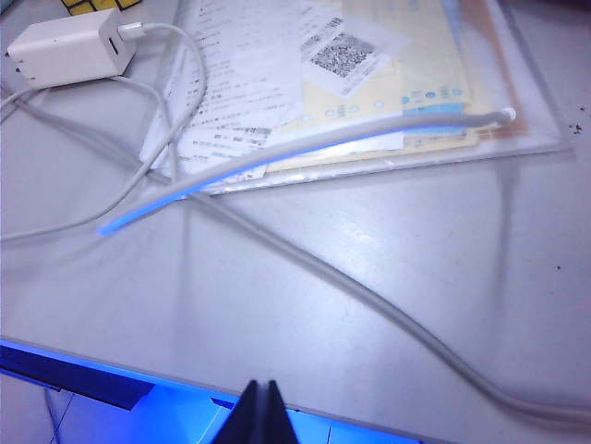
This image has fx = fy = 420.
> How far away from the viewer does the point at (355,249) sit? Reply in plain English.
The point at (355,249) has a depth from the camera of 18.7cm.
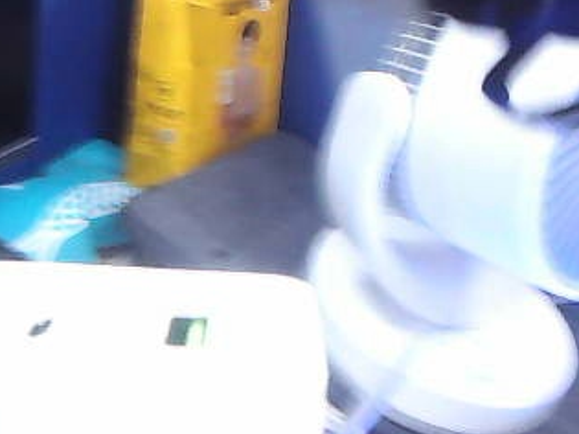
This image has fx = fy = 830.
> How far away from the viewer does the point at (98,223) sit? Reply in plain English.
The point at (98,223) has a depth from the camera of 75.4cm.
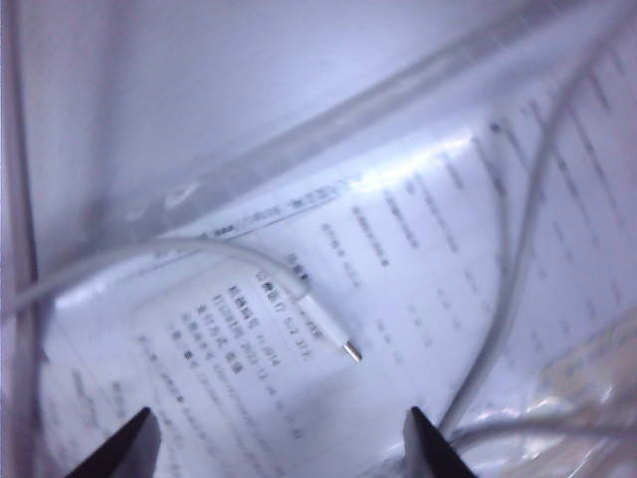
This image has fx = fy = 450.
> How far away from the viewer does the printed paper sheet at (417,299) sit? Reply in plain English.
The printed paper sheet at (417,299) has a depth from the camera of 14.3cm.
